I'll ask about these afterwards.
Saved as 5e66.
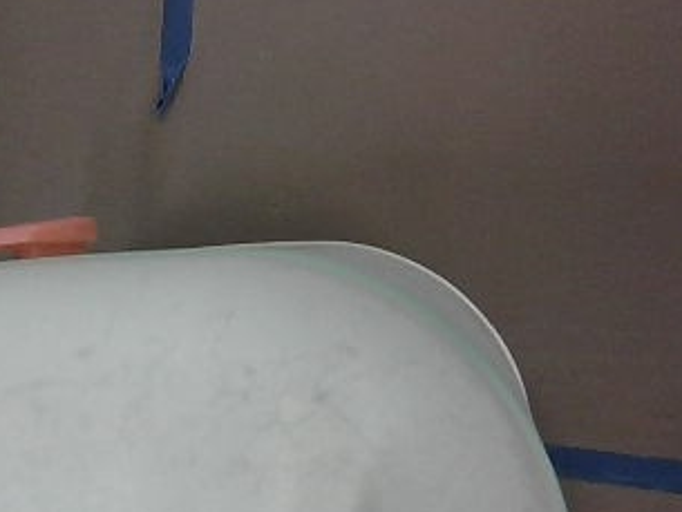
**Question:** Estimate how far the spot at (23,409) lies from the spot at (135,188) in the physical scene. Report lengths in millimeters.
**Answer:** 193

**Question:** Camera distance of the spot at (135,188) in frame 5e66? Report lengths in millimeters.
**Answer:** 347

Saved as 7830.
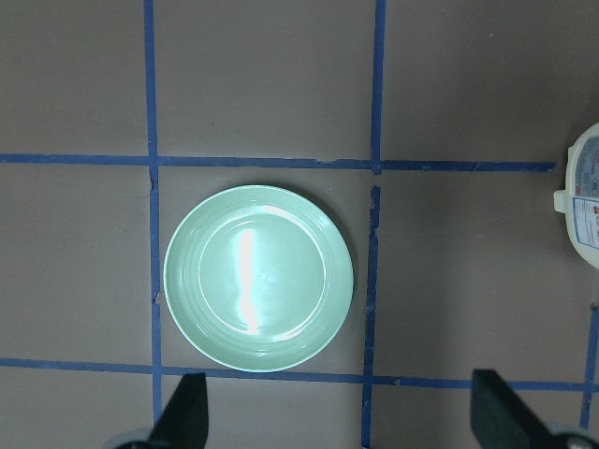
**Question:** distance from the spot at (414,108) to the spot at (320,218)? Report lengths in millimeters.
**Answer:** 152

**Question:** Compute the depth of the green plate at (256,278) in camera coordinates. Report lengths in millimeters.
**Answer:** 486

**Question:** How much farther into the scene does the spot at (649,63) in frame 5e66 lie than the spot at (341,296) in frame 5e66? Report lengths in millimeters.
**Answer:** 153

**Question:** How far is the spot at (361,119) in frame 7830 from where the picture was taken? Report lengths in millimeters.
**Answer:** 461

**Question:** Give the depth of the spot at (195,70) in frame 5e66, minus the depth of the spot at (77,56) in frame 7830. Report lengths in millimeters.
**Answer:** -127

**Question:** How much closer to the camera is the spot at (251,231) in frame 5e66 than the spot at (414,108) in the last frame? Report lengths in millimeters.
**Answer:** 115

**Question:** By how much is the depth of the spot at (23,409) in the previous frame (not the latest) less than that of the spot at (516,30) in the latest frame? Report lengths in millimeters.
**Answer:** 281

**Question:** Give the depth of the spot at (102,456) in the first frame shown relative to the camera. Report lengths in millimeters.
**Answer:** 157

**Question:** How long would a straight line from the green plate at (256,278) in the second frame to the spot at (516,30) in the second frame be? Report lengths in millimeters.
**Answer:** 376

